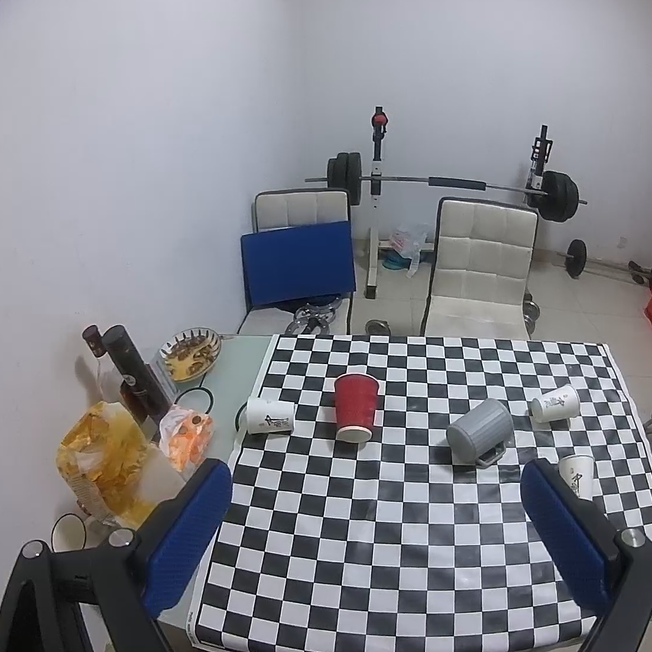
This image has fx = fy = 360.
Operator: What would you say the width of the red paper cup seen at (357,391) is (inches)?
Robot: 3 inches.
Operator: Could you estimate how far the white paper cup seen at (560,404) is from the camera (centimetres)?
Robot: 67 centimetres.
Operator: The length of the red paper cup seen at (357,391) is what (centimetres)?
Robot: 13 centimetres.
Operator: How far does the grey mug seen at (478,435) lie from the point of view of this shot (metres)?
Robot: 0.60 metres.
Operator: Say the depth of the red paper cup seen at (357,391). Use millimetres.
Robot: 676 millimetres.
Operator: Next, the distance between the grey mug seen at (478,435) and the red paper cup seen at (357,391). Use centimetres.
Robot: 24 centimetres.
